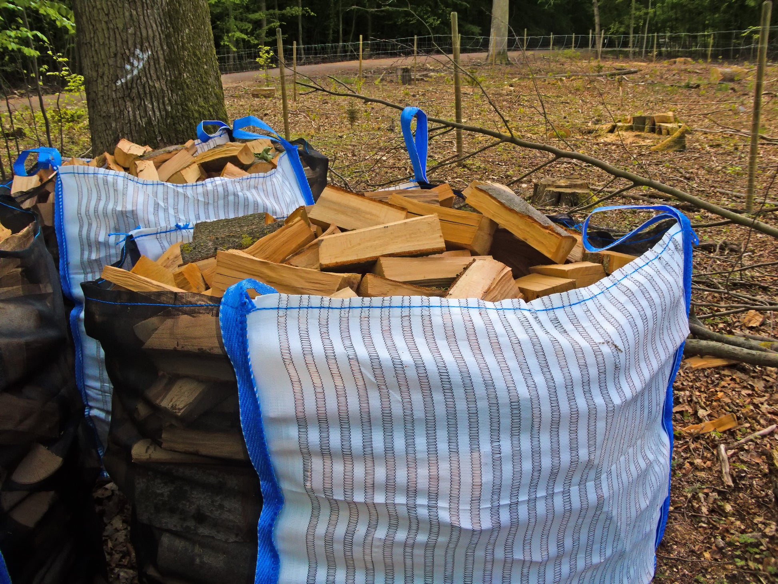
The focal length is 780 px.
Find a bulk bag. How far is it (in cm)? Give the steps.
Location: (144, 209)
Endpoints: (70, 298), (271, 130)
Size in pixels = √((271 − 70)² + (298 − 130)²) = 262 px
True size ≈ 78.1 cm
Distance = focal length × true size ÷ size in pixels = 780 × 78.1 ÷ 262 = 232.5 cm
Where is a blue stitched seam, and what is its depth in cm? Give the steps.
Location: (152, 305)
Endpoints: (90, 301), (219, 305)
Size in pixels = √((219 − 90)² + (305 − 301)²) = 129 px
True size ≈ 26.4 cm
Distance = focal length × true size ÷ size in pixels = 780 × 26.4 ÷ 129 = 159.6 cm
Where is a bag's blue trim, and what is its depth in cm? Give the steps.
Location: (687, 293)
Endpoints: (654, 207), (657, 546)
Size in pixels = √((657 − 654)² + (546 − 207)²) = 339 px
True size ≈ 77.0 cm
Distance = focal length × true size ÷ size in pixels = 780 × 77.0 ÷ 339 = 177.2 cm
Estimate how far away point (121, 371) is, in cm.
170.9
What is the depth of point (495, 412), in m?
1.459
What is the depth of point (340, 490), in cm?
149.3
